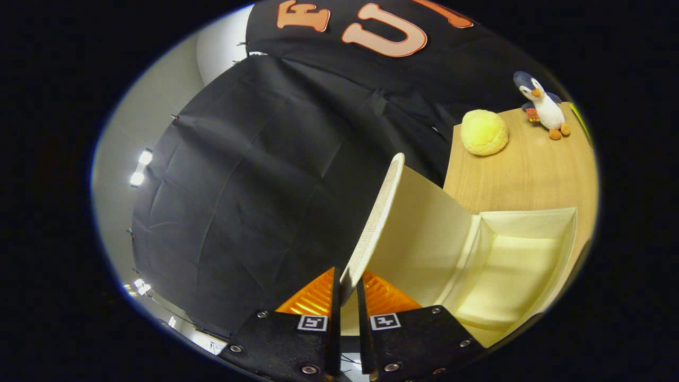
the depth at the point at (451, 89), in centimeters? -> From where the picture was taken, the point at (451, 89) is about 53.9 centimeters away.
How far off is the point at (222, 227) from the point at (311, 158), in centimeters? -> A straight line from the point at (311, 158) to the point at (222, 227) would be 55.6 centimeters long.
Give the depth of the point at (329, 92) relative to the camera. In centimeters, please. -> The point at (329, 92) sits 78.6 centimeters from the camera.
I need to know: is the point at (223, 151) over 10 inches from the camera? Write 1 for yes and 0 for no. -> 1
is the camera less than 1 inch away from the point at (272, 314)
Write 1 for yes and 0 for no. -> 0
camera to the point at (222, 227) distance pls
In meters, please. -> In camera coordinates, the point at (222, 227) has a depth of 0.626 meters.
